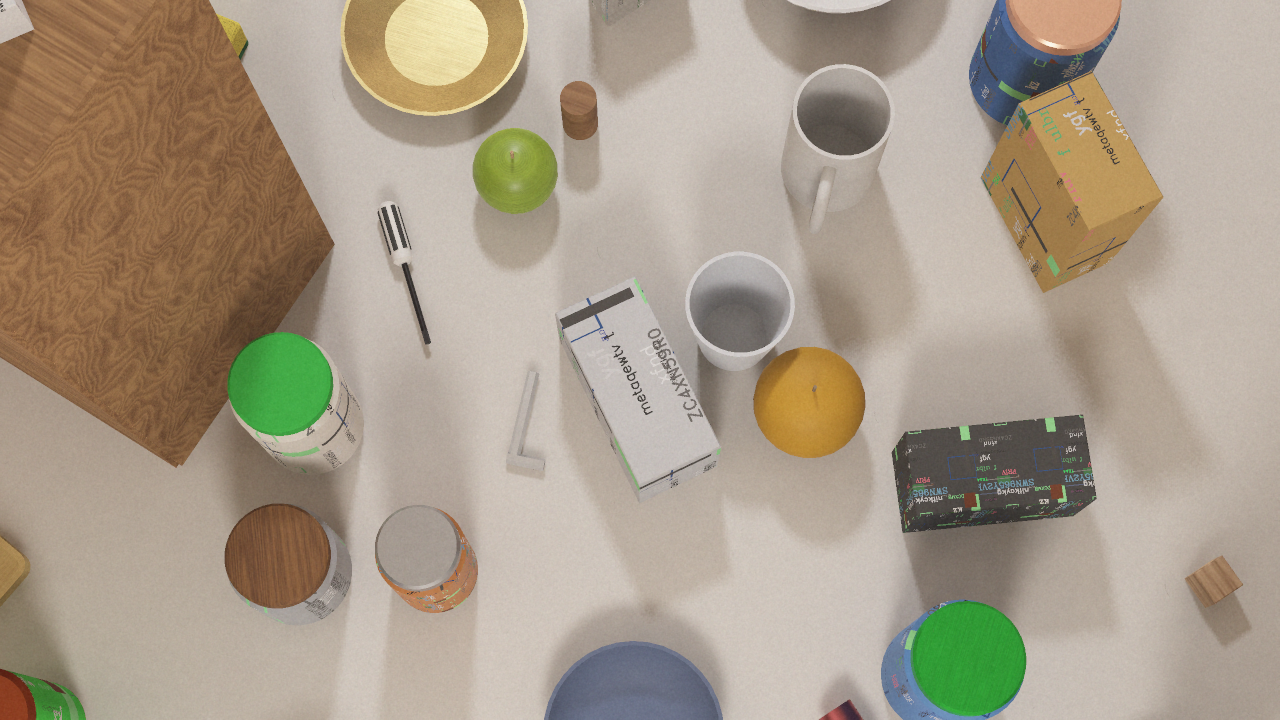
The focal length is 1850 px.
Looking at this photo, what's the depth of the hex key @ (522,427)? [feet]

4.5 ft

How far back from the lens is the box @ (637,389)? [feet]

4.3 ft

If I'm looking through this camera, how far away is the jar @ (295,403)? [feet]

4.1 ft

